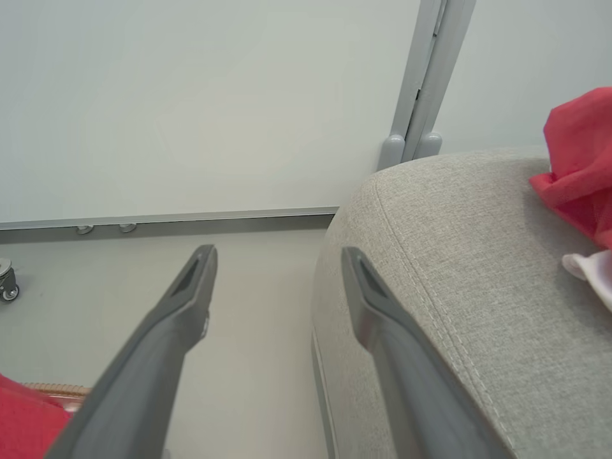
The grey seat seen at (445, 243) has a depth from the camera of 23 centimetres.
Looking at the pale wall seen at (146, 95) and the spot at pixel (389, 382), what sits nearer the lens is the spot at pixel (389, 382).
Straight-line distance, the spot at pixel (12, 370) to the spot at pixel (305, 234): 59 centimetres.
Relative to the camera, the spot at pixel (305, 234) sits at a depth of 71 centimetres.
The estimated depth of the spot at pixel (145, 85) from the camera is 45 centimetres.
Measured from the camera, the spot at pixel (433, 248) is 23 centimetres away.
